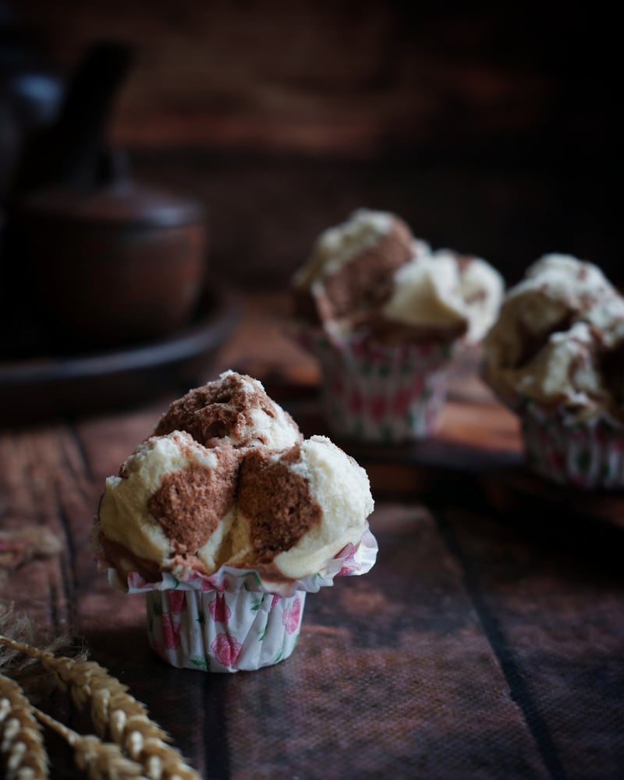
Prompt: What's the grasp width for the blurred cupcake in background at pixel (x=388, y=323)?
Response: approximately 0.070 metres

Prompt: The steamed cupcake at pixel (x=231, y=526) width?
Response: approximately 0.075 metres

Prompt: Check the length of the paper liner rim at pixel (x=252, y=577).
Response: approximately 0.070 metres

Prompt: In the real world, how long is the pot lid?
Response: approximately 0.073 metres

